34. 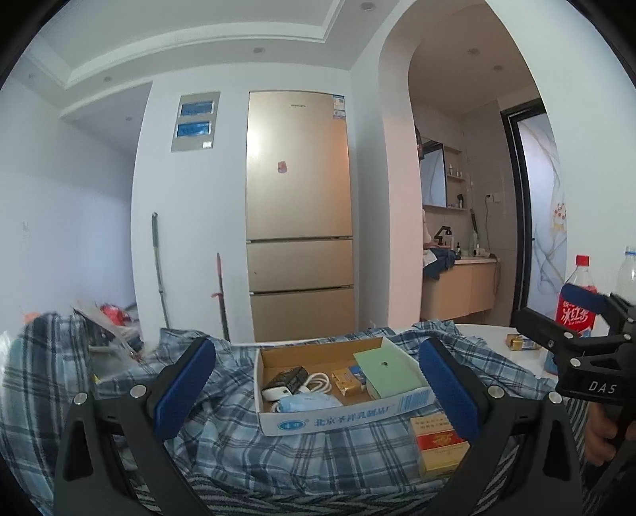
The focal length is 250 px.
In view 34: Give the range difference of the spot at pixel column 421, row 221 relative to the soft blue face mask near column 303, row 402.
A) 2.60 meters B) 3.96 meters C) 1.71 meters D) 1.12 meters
D)

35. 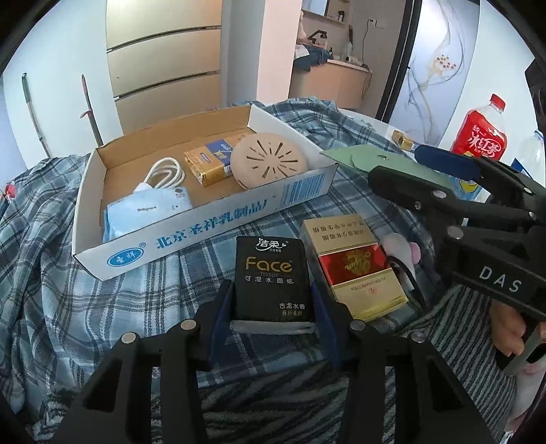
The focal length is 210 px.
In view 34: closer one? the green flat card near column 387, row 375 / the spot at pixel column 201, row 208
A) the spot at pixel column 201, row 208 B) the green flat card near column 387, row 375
B)

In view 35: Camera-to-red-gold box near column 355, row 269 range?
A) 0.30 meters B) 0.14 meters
B)

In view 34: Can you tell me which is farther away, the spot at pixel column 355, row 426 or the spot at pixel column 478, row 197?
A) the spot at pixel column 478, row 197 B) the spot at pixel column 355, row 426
A)

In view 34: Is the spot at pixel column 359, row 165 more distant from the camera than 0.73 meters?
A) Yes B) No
A)

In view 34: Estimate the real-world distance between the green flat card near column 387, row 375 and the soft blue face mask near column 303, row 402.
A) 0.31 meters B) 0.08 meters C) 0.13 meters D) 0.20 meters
C)

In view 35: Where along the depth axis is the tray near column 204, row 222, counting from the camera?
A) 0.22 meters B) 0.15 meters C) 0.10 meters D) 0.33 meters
B)

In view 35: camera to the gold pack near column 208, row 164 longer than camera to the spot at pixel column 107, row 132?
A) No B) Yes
A)

